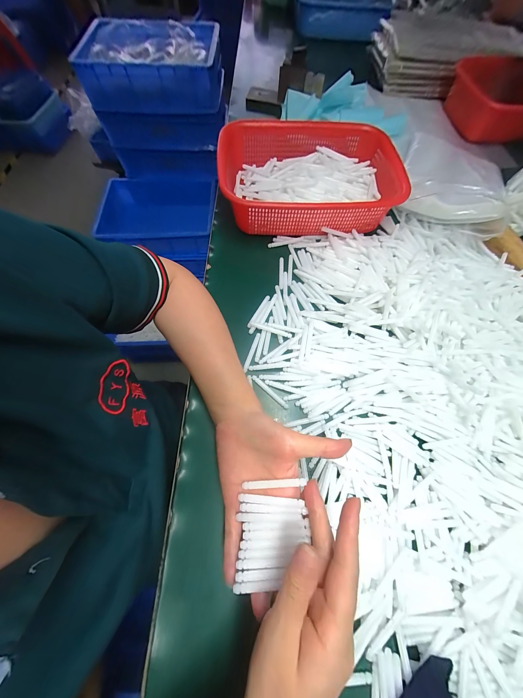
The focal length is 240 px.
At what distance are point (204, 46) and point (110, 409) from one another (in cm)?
114.6

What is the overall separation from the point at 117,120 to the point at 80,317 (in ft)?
3.376

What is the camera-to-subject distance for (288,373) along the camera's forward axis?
314mm

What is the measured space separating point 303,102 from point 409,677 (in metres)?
0.870

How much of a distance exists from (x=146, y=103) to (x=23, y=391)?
1.031 meters

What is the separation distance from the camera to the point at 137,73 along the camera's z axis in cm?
73.7

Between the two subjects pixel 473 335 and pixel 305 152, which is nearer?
pixel 473 335

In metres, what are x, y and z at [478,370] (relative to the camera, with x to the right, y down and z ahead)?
(0.276, 0.027, 0.302)

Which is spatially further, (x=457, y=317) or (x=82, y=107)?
(x=82, y=107)

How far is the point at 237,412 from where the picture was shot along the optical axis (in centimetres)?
24.3

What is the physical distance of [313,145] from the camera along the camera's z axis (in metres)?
0.443

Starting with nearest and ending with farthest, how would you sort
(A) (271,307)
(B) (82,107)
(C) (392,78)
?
(A) (271,307)
(C) (392,78)
(B) (82,107)

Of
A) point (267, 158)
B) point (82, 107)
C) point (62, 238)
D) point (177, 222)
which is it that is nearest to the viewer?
point (62, 238)

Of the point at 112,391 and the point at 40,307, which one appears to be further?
the point at 112,391

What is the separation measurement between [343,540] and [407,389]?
0.652ft

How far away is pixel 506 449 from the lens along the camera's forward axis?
0.891ft

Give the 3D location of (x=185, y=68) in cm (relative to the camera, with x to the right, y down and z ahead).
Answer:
(-21.5, -79.8, 70.0)

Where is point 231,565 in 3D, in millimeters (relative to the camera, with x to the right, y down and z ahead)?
(-25, 183, 206)

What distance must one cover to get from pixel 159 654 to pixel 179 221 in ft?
3.895

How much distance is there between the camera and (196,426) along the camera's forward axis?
29.8 cm

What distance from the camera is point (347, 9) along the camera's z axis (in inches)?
23.11

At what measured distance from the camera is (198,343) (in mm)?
271

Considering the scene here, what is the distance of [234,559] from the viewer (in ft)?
0.682
